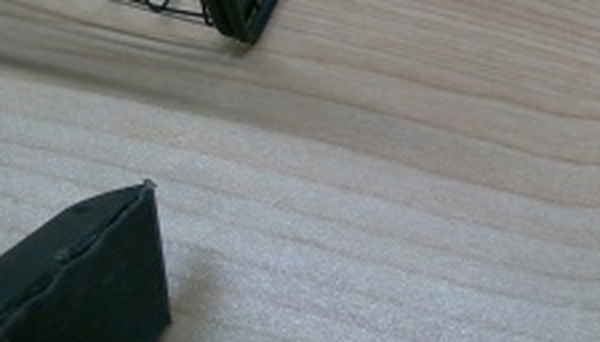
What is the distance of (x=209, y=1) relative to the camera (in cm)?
11.1

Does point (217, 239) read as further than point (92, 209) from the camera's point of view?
Yes

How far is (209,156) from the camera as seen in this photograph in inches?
4.46

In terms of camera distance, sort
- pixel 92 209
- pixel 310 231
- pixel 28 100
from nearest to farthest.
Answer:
pixel 92 209 < pixel 310 231 < pixel 28 100

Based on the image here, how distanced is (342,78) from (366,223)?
0.103 ft

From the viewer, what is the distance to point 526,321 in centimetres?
9.1

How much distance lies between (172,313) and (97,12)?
2.76 inches

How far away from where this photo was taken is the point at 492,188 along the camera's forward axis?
0.334ft

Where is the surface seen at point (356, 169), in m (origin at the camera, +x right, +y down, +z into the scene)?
(0.011, 0.000, 0.108)

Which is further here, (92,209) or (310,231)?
(310,231)

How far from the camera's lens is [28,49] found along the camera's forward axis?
131mm

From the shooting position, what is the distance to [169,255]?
10.6 cm

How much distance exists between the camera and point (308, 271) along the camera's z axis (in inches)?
3.95

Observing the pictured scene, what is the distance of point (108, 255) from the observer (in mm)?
75

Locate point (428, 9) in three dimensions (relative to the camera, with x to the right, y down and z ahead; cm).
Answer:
(2.8, -3.5, 12.2)

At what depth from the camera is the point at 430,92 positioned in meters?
0.113

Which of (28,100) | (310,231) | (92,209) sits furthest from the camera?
(28,100)

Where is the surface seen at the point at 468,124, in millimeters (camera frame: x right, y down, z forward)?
(33, -9, 108)

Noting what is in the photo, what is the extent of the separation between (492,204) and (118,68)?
3.15 inches

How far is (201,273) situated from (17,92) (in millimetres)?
57

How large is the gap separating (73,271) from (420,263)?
0.054 meters

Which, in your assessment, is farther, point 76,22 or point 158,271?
point 76,22

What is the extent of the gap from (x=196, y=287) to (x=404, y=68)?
0.058 metres
